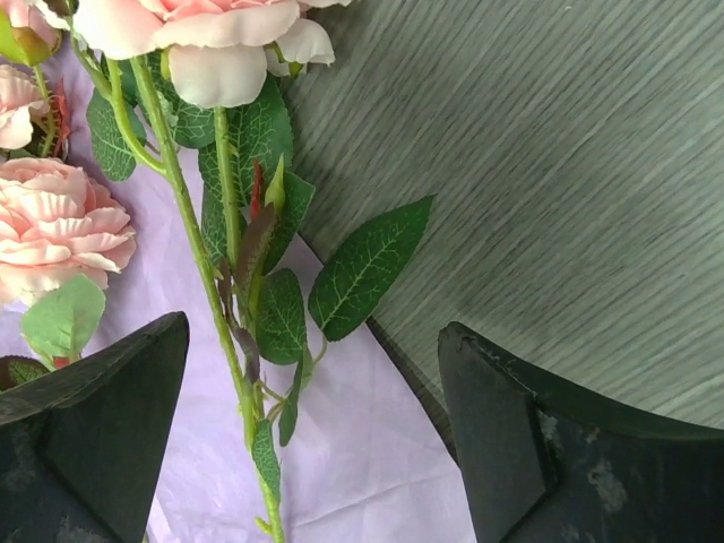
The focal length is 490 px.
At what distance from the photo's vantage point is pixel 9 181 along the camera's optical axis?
0.579 ft

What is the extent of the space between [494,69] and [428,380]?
0.102m

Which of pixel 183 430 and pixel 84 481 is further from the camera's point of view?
pixel 183 430

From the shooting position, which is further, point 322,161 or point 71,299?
point 71,299

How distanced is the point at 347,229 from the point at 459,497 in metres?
0.100

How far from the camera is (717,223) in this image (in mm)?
125

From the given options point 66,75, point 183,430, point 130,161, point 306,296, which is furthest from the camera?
point 183,430

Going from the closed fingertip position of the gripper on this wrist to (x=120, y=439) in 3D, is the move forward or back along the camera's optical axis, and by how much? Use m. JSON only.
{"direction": "back", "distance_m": 0.052}

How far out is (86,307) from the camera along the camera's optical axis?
7.76 inches

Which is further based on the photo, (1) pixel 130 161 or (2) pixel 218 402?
(2) pixel 218 402

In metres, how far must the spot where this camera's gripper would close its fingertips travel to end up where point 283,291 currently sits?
0.021

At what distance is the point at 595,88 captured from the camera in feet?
0.417

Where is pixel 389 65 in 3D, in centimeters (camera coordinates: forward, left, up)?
(14.6, -0.8, 6.1)

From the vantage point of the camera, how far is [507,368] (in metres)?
0.105

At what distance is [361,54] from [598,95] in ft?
0.220

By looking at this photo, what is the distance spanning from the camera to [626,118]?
0.126 m

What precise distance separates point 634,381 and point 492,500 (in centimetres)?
6.5

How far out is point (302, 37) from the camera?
0.412 feet

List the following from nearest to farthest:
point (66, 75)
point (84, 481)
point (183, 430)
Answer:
point (84, 481), point (66, 75), point (183, 430)

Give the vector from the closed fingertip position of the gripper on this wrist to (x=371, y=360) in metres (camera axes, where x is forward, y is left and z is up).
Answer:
(0.031, -0.019, -0.015)

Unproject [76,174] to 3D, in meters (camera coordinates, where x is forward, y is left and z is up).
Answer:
(0.192, 0.118, 0.040)

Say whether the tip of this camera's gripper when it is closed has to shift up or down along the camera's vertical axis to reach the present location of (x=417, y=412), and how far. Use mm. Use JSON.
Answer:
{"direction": "down", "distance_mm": 32}

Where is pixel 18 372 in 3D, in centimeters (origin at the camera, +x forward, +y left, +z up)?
(20.3, 15.2, -4.5)

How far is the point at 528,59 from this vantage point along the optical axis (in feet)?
0.430

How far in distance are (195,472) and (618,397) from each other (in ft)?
0.675

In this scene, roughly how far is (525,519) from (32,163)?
220mm

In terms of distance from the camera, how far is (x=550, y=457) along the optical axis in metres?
0.081
